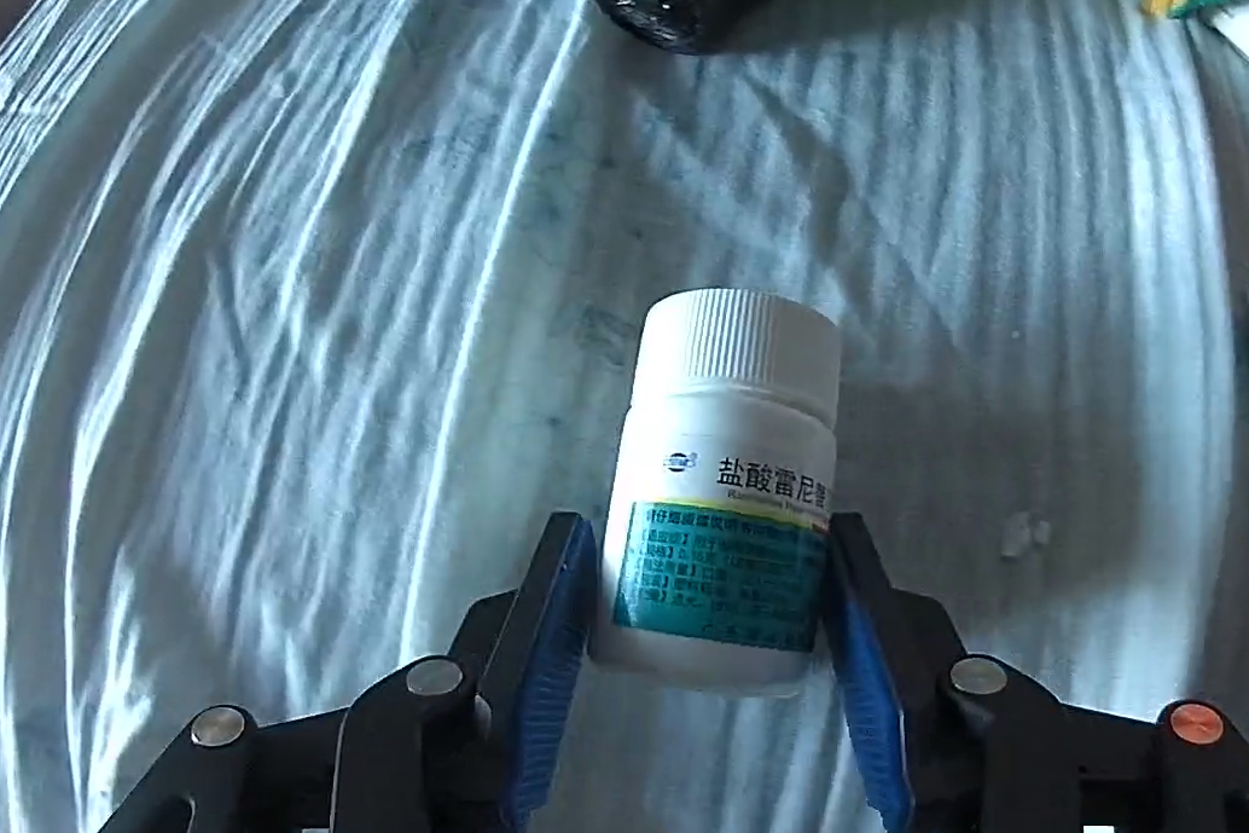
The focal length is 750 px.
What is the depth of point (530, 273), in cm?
14.9
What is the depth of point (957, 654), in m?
0.082
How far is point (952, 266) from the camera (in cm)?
14.6
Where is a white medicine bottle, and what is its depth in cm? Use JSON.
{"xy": [724, 472], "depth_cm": 10.2}
